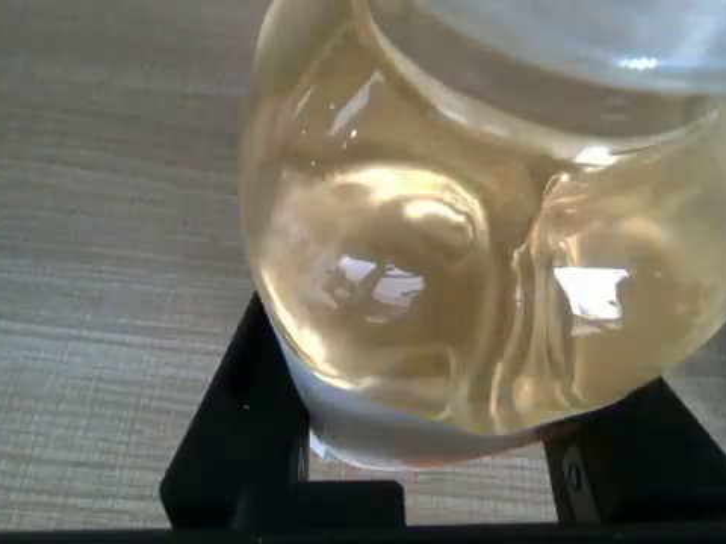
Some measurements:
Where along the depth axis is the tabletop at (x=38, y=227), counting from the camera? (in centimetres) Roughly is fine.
Its depth is about 20 centimetres.
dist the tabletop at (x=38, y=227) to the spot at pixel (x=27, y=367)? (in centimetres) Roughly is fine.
Straight line: 6 centimetres.
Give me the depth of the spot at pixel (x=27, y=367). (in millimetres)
Approximately 180 millimetres.
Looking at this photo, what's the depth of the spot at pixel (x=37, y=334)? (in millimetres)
Maybe 185 millimetres.
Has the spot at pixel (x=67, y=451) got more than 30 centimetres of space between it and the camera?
no
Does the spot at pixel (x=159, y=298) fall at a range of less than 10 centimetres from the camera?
no
